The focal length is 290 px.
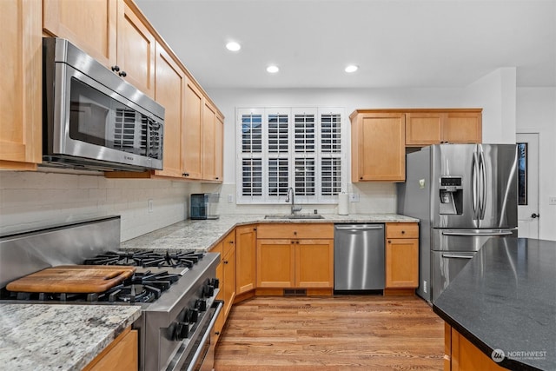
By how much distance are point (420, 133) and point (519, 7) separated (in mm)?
1582

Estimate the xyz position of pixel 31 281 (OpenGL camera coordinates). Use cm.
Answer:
(-91, -35, -108)

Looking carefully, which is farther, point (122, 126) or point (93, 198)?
point (93, 198)

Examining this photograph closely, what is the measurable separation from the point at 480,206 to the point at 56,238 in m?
3.59

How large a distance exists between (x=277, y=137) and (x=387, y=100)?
1.61 m

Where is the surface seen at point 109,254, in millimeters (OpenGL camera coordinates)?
(-961, -392, -1673)

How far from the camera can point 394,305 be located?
3.18 metres

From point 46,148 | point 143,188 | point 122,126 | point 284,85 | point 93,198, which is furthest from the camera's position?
point 284,85

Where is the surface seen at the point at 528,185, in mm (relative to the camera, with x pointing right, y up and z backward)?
(3503, 0, -4090)

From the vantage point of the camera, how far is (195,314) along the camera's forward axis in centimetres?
122

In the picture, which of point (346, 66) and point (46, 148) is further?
point (346, 66)

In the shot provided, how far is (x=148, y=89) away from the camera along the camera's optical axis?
169 cm

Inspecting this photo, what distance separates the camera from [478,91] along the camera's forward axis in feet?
12.5

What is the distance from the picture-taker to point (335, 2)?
2217 millimetres

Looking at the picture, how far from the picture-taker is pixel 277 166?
4.07m

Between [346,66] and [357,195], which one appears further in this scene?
[357,195]

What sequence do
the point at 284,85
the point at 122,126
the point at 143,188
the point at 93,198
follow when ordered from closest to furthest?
the point at 122,126
the point at 93,198
the point at 143,188
the point at 284,85

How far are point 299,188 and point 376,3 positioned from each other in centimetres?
238

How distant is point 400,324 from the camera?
2.71 metres

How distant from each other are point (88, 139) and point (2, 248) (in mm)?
507

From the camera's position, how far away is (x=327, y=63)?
327 cm

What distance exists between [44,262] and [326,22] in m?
2.53

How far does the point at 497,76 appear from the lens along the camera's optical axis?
3.48 metres
